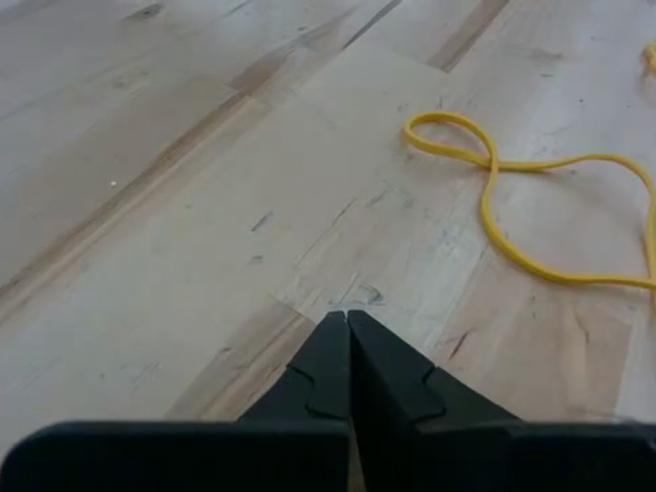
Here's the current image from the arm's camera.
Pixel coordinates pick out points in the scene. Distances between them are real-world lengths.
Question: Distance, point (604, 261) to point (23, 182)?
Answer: Around 18.0 cm.

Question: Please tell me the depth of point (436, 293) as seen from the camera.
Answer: Around 12.4 cm.

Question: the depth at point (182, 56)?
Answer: Around 17.9 cm.

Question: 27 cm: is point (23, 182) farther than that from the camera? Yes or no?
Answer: No.

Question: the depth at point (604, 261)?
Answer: Around 13.7 cm.

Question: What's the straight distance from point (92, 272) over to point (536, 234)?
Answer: Around 13.2 cm.

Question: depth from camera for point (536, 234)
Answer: Around 14.1 cm.

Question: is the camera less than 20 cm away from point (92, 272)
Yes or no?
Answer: Yes.

